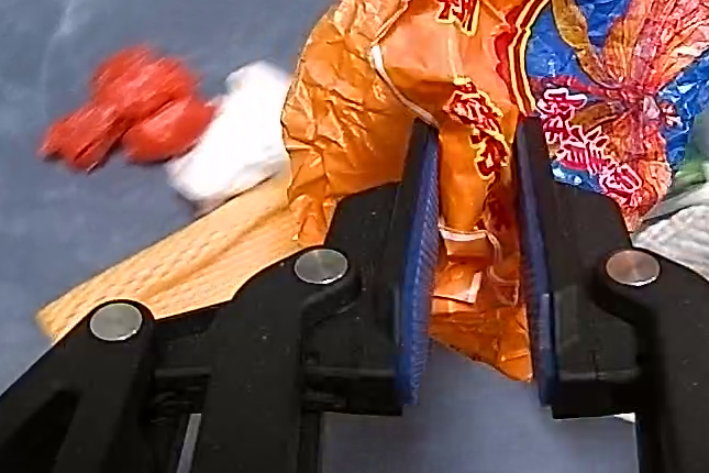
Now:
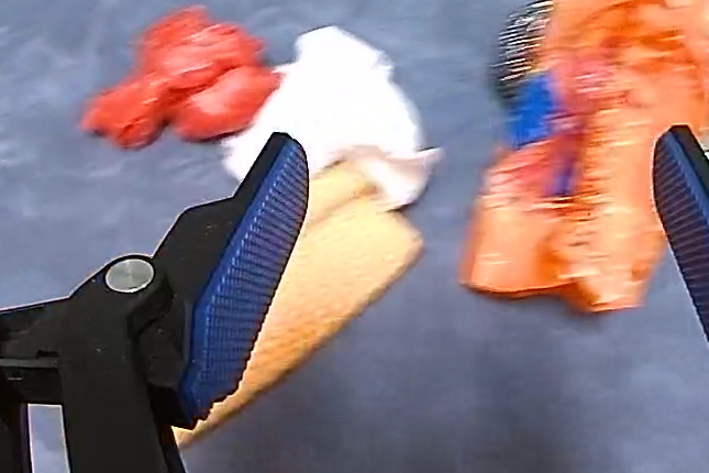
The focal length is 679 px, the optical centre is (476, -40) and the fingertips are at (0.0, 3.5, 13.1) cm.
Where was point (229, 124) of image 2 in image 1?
[173, 149]
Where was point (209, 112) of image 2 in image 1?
[155, 138]
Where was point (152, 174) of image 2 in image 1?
[104, 194]
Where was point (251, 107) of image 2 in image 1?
[192, 134]
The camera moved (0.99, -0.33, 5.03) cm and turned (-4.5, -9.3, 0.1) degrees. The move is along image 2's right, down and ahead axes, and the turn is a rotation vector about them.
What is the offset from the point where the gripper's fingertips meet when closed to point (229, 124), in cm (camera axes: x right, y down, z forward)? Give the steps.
In image 1: (173, 149)
Lens distortion: too large to triangulate
Depth by eye ≈ 26.9 cm
Right of the camera ≈ -10.5 cm
Down from the camera ≈ 7.0 cm
Offset = (right, down, depth) − fingertips = (-10.5, 7.0, 26.9) − (0.0, 3.5, 13.1) = (-10.5, 3.5, 13.8) cm
Between the fingers? no
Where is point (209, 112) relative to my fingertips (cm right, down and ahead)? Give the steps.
In image 1: (155, 138)
Lens distortion: too large to triangulate
Depth by eye ≈ 26.4 cm
Right of the camera ≈ -11.2 cm
Down from the camera ≈ 6.4 cm
Offset = (right, down, depth) − fingertips = (-11.2, 6.4, 26.4) − (0.0, 3.5, 13.1) = (-11.2, 2.9, 13.3) cm
Between the fingers? no
